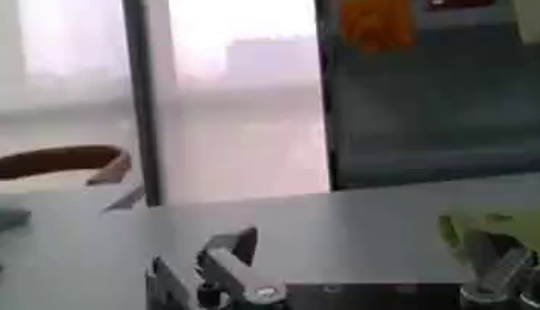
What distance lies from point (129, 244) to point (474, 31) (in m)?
1.32

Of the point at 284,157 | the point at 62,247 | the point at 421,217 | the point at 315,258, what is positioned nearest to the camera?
the point at 315,258

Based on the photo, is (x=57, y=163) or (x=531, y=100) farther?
(x=57, y=163)

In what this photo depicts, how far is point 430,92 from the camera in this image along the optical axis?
5.211 ft

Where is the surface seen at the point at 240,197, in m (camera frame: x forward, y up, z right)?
(1.946, -0.154, -0.106)

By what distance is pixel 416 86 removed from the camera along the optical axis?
159.0cm

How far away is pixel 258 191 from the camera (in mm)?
1931

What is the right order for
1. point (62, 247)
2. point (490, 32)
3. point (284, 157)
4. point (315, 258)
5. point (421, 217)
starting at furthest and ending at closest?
1. point (284, 157)
2. point (490, 32)
3. point (62, 247)
4. point (421, 217)
5. point (315, 258)

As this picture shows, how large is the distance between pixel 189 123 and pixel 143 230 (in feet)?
4.19

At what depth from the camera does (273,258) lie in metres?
0.52

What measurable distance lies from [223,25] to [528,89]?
1085 millimetres

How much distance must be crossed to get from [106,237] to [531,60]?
1.42m

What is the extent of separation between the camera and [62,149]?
1923 mm

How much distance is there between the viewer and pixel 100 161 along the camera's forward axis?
1893mm

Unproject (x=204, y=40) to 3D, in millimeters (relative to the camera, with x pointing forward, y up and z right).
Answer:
(1871, 421, -235)

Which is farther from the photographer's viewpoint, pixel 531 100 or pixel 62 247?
pixel 531 100

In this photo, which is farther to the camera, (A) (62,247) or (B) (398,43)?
(B) (398,43)

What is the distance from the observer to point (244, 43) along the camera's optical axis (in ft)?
6.07

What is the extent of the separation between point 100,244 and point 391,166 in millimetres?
795

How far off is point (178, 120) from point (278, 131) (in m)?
0.38

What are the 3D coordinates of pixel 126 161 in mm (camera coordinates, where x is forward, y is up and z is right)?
(1734, -19, -465)

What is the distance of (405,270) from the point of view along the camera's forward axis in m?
0.45

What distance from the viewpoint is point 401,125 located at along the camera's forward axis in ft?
5.29
